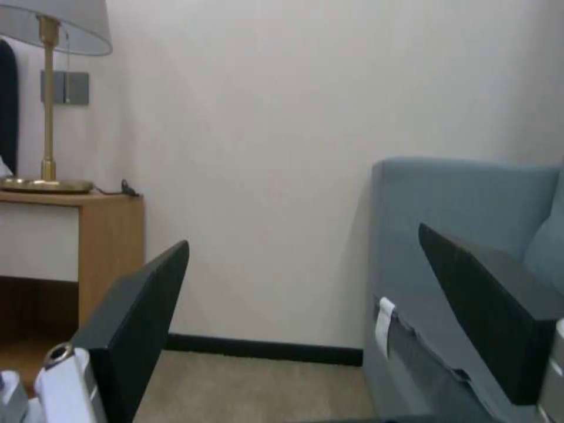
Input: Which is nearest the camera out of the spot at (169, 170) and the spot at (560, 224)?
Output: The spot at (560, 224)
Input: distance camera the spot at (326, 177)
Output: 105.1 cm
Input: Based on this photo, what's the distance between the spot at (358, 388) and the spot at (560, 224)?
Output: 66.3 cm
